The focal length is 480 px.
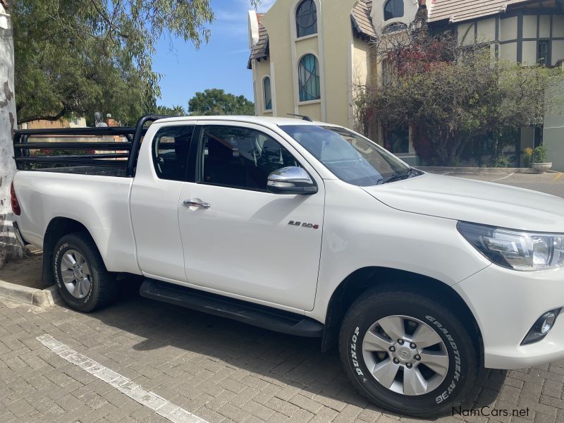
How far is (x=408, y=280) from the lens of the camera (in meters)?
3.11

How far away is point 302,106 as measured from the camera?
78.9 feet

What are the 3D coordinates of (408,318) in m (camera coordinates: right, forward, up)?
(0.79, 2.99, -0.67)

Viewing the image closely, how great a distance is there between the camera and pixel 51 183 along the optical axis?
511cm

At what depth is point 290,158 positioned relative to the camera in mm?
3623

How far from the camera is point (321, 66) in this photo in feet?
75.5

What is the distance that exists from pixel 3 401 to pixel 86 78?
840 inches

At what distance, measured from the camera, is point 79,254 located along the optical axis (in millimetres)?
4934

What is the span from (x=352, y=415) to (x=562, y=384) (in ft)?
5.14

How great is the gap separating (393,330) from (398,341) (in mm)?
79

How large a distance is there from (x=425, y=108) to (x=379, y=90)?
8.88 ft

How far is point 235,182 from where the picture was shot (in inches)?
152

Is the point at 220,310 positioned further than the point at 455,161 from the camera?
No

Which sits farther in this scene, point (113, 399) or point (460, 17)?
point (460, 17)

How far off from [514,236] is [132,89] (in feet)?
75.8

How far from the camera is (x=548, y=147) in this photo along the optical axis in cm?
1983

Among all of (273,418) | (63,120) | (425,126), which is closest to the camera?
(273,418)

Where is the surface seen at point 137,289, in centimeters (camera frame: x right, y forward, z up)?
(-176, 580, -95)

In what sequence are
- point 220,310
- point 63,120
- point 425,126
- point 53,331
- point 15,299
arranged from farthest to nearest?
point 63,120
point 425,126
point 15,299
point 53,331
point 220,310

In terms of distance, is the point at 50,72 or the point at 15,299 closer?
the point at 15,299

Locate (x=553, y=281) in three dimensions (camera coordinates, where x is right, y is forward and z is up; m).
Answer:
(1.51, 2.65, -0.39)

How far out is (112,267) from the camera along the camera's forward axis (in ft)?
15.4

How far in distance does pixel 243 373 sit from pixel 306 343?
0.76 meters
